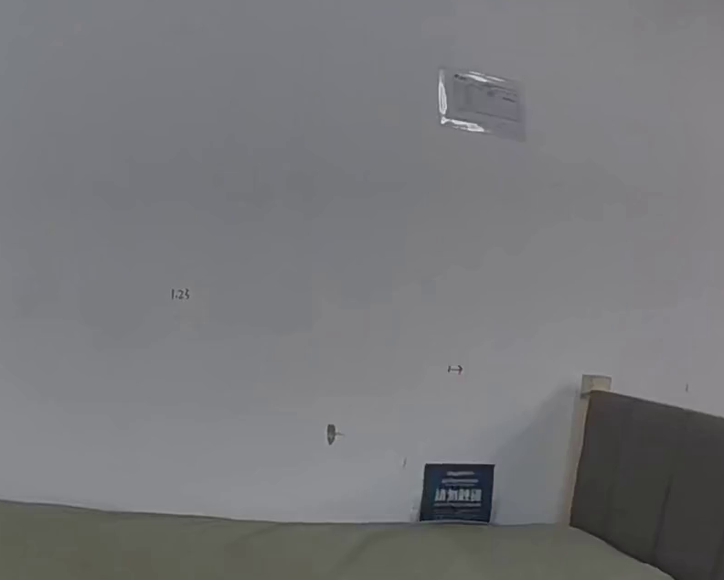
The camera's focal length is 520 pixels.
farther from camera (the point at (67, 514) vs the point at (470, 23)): The point at (470, 23)
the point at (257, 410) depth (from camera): 107 centimeters
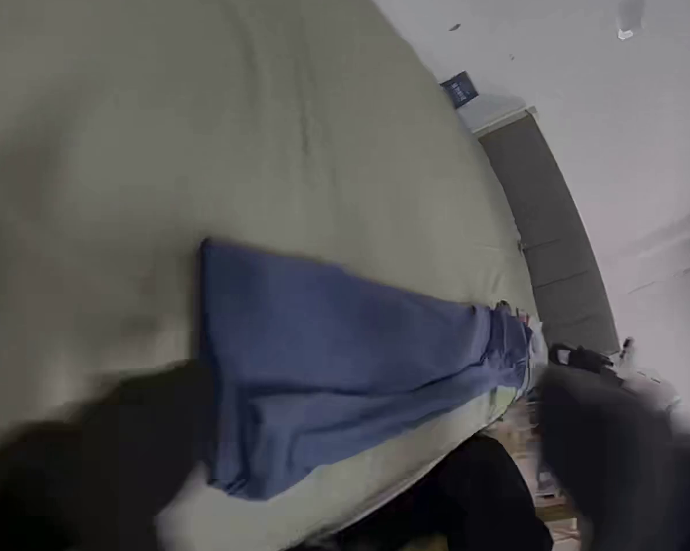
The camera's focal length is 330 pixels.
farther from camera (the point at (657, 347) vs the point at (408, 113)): The point at (657, 347)
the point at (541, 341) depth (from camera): 102 centimeters
